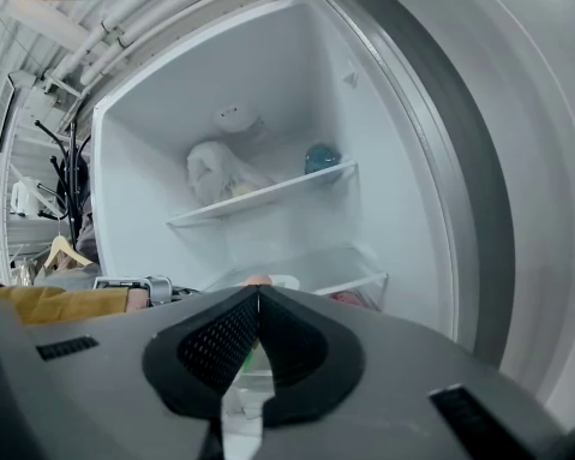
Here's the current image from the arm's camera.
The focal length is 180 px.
[INFO] depth to point (160, 300): 0.179 m.
[INFO] nearer to lens (point (394, 127) / point (201, 69)): Point (394, 127).
[INFO] point (150, 120) or point (417, 114) farther away: Point (150, 120).
[INFO] point (173, 187) vs point (228, 345) farther: Point (173, 187).
[INFO] true distance point (150, 120) to point (417, 114): 0.443 m.
